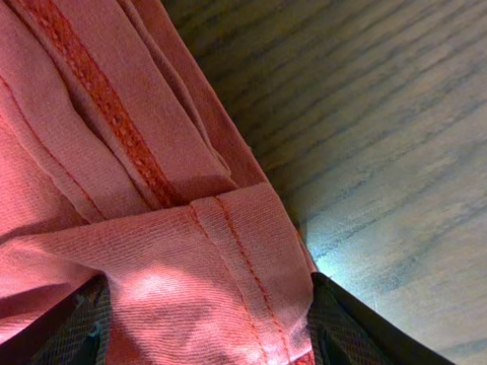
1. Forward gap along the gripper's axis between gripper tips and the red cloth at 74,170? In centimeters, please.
Approx. 0.7 cm.
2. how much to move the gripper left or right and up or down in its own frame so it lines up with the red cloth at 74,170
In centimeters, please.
Left: 3.4 cm and up: 3.8 cm.
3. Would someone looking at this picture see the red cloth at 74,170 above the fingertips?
Yes.
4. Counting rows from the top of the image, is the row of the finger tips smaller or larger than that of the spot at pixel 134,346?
Smaller.
